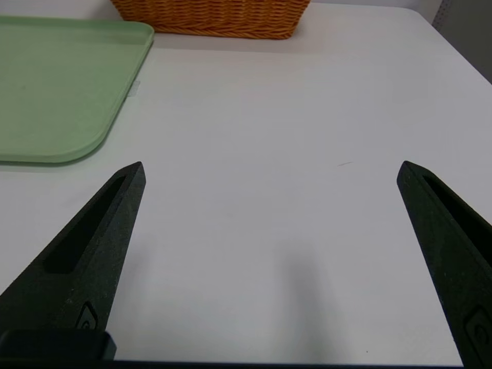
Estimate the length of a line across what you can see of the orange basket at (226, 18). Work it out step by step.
Real span ≈ 22.5 cm
Opposite edges: (124, 19), (299, 19)
Span in the image = 299 - 124 = 175 px
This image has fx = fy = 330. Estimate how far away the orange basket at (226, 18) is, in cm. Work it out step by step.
Depth = focal length * real span / span in the image = 330 * 22.5 / 175 = 42.4 cm
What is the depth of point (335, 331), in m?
0.177
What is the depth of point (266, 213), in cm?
23.2
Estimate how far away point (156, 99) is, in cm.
32.6
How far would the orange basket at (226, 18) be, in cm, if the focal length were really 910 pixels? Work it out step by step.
Depth = focal length * real span / span in the image = 910 * 22.5 / 175 = 117.0 cm
